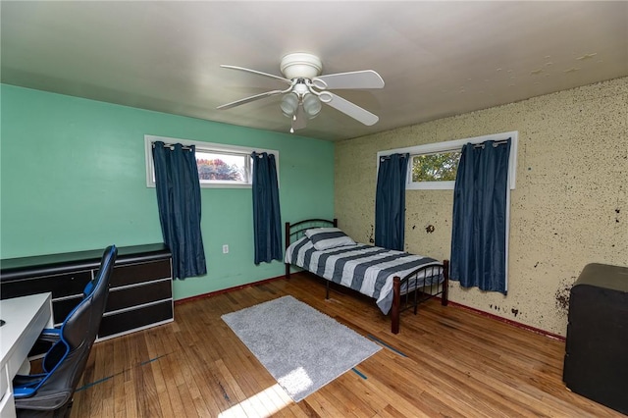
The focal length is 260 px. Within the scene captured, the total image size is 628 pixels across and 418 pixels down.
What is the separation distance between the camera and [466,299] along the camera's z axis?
319 centimetres

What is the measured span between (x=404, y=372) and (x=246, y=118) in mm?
3204

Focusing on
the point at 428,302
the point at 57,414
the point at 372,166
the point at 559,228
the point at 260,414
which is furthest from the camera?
the point at 372,166

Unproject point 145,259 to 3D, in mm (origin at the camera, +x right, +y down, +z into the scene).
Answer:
(-1727, 519, 2650)

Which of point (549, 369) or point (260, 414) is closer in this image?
point (260, 414)

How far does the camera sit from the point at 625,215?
2188mm

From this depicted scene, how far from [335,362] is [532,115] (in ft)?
10.1

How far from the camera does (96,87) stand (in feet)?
7.80

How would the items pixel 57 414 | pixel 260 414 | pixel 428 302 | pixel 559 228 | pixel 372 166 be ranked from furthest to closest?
pixel 372 166 → pixel 428 302 → pixel 559 228 → pixel 260 414 → pixel 57 414

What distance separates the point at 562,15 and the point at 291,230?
3.77 m

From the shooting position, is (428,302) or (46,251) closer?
(46,251)

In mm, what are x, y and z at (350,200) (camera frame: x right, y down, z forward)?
(665, -151, 4668)

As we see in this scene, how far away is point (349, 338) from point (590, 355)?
1.77 m

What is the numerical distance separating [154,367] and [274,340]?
1015 millimetres

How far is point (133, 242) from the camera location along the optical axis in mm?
3016

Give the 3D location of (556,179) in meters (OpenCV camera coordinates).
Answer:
(2.37, -0.29, 2.52)

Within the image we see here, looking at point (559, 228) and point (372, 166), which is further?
point (372, 166)

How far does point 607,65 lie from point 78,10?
3.50 metres

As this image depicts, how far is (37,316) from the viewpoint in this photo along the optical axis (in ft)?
5.31

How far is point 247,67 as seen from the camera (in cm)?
197

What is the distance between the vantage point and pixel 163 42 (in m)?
1.65

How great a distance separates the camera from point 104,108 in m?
2.76

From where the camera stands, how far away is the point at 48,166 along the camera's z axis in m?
2.52
